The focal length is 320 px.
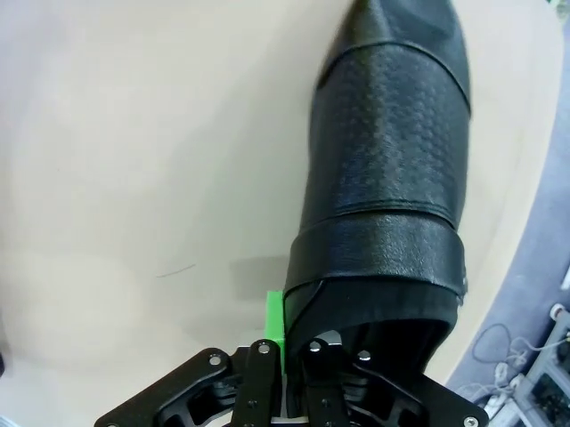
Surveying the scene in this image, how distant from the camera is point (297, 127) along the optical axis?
0.566 ft

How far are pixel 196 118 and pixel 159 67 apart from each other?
3.8 centimetres

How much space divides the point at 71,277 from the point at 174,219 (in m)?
0.098

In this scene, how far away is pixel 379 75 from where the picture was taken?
4.88 inches

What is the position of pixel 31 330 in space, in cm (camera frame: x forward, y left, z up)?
(21.2, 22.6, -9.9)

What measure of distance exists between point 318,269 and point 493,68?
0.177m

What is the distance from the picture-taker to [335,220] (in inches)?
4.33

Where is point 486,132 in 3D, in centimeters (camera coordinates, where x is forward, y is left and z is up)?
(17.5, -12.9, 5.6)

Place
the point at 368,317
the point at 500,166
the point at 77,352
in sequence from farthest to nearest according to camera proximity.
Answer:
1. the point at 77,352
2. the point at 500,166
3. the point at 368,317

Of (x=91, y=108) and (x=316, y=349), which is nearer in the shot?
(x=316, y=349)

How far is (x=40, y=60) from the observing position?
15.0cm

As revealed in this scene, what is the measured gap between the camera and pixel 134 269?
19.5 centimetres

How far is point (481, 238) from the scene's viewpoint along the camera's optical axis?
0.195 m

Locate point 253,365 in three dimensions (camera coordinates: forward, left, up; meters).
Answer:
(0.095, 0.010, -0.046)

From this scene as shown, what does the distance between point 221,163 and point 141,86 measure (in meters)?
0.066

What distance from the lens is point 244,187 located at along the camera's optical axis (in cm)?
18.2

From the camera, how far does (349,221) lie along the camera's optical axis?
107mm

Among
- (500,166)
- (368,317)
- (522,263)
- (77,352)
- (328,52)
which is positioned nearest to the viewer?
(368,317)

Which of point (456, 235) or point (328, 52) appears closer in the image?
point (456, 235)

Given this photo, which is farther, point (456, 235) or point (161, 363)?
point (161, 363)

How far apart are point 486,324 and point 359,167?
1.582m

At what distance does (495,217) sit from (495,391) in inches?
77.48

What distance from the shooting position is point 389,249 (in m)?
0.100
